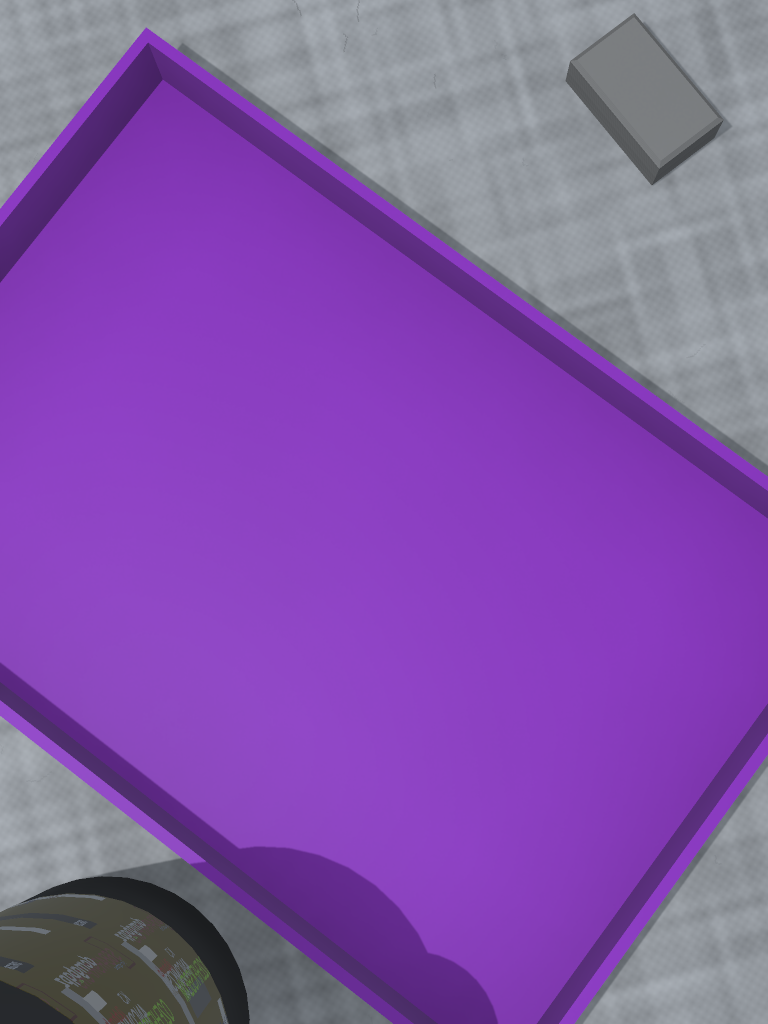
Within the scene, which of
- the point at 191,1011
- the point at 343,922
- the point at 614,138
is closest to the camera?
the point at 191,1011

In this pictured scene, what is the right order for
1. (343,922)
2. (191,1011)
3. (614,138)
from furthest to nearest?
(614,138), (343,922), (191,1011)

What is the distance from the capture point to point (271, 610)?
1.364ft

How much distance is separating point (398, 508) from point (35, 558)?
0.099 m

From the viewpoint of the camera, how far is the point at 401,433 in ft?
1.382

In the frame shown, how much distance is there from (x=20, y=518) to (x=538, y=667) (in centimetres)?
14.5

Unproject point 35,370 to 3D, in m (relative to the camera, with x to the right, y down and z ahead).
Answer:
(-0.095, -0.039, 0.426)

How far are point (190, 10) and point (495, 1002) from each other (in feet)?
0.932

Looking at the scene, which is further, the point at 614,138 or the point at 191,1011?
the point at 614,138

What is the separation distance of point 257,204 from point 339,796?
0.163 metres

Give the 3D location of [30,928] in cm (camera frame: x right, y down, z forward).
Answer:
(-7.1, 8.4, 31.3)

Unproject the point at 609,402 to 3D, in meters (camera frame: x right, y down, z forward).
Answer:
(0.061, -0.030, 0.420)

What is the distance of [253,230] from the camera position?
1.408 feet

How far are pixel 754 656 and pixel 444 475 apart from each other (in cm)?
9.5

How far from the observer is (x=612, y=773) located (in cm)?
40.9

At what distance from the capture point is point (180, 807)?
41.0 centimetres

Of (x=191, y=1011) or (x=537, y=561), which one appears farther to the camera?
(x=537, y=561)

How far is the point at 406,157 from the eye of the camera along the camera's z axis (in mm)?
434

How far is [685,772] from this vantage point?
0.408 meters

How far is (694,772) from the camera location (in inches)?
16.07

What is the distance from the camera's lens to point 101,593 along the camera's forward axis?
0.417m

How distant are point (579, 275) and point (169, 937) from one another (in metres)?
0.205
